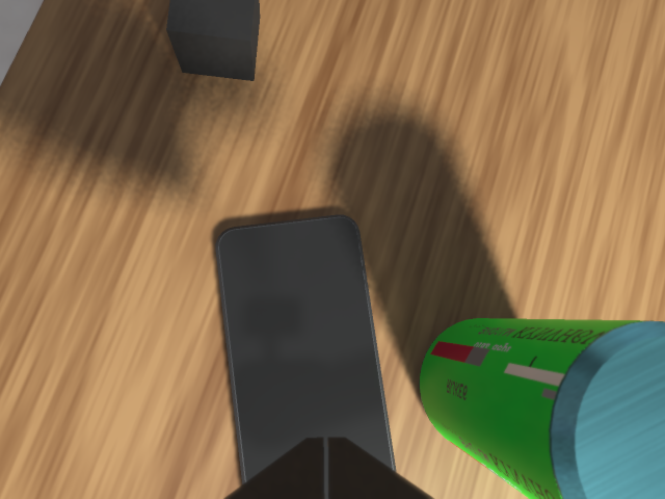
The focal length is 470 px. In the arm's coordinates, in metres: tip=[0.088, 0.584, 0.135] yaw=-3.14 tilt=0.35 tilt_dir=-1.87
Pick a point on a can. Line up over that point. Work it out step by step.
Can: pixel (554, 403)
Spot straight below the gripper: (301, 395)
Error right in the image ≈ 0.062 m
Error up in the image ≈ 0.014 m
Image right, in the arm's axes = (cos(yaw), sin(yaw)) = (cos(-3.14), sin(-3.14)) = (-1.000, -0.002)
Image up, in the arm's axes = (-sin(yaw), cos(yaw)) = (0.002, -1.000)
Move = error right × image right + error up × image up = 0.062 × (-1.000, -0.002) + 0.014 × (0.002, -1.000) = (-0.062, -0.014) m
Goal = tip + move = (0.088, 0.584) + (-0.062, -0.014) = (0.026, 0.570) m
Length of the move = √((-0.062)² + (-0.014)²) = 0.064 m
Lined up already (within 0.02 m)? 0.064 ≥ 0.02, so no
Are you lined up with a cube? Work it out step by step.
Cube: pixel (215, 36)
Spot straight below the gripper: (301, 395)
Error right in the image ≈ -0.041 m
Error up in the image ≈ 0.164 m
Image right, in the arm's axes = (cos(yaw), sin(yaw)) = (cos(-3.14), sin(-3.14)) = (-1.000, -0.002)
Image up, in the arm's axes = (-sin(yaw), cos(yaw)) = (0.002, -1.000)
Move = error right × image right + error up × image up = -0.041 × (-1.000, -0.002) + 0.164 × (0.002, -1.000) = (0.041, -0.164) m
Goal = tip + move = (0.088, 0.584) + (0.041, -0.164) = (0.129, 0.420) m
Length of the move = √(0.041² + (-0.164)²) = 0.169 m
Lined up (within 0.02 m)? 0.169 ≥ 0.02, so no
